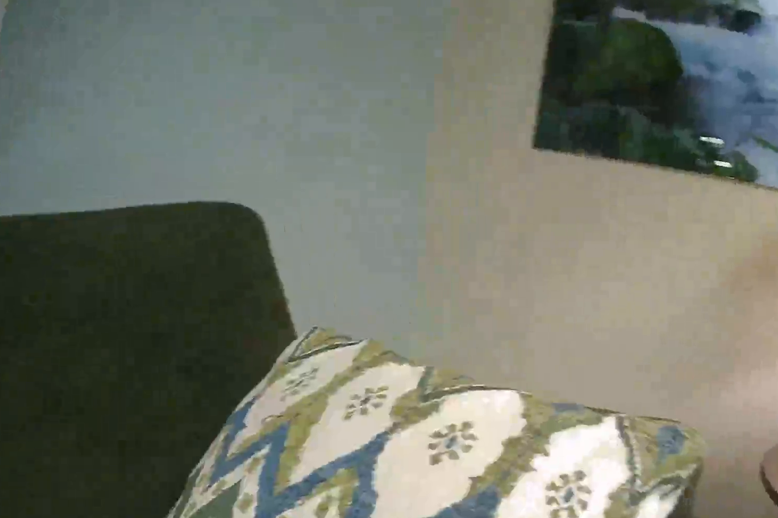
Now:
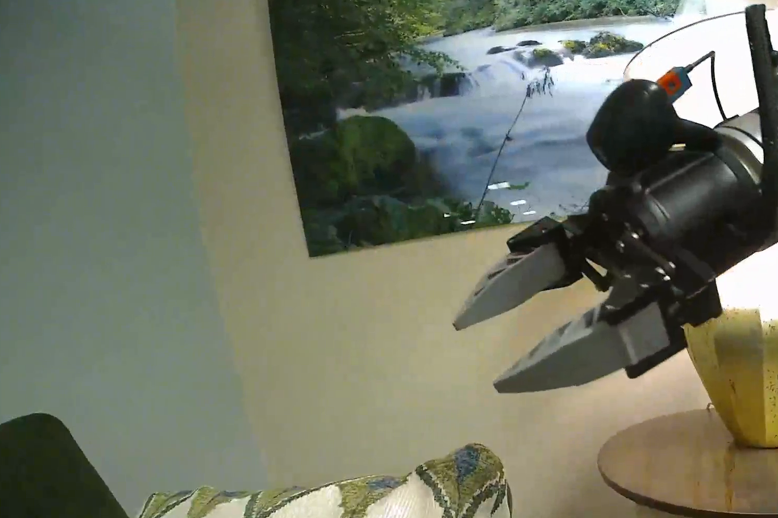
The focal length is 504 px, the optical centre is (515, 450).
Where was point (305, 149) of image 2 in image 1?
[567, 35]
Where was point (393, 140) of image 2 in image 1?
[662, 57]
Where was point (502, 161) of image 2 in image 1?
[769, 117]
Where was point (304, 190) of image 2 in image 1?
[551, 76]
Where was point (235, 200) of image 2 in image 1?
[476, 64]
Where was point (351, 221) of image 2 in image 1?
[587, 124]
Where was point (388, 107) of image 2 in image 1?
[669, 22]
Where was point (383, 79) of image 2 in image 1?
out of view
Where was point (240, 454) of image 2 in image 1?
[394, 318]
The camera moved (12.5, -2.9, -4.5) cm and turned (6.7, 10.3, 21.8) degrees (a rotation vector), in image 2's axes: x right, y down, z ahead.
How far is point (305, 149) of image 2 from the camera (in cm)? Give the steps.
Match in image 1: (567, 35)
Lens distortion: too large to triangulate
Depth by eye ≈ 134.4 cm
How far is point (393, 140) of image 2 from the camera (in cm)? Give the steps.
Match in image 1: (662, 57)
Lens distortion: too large to triangulate
Depth by eye ≈ 132.4 cm
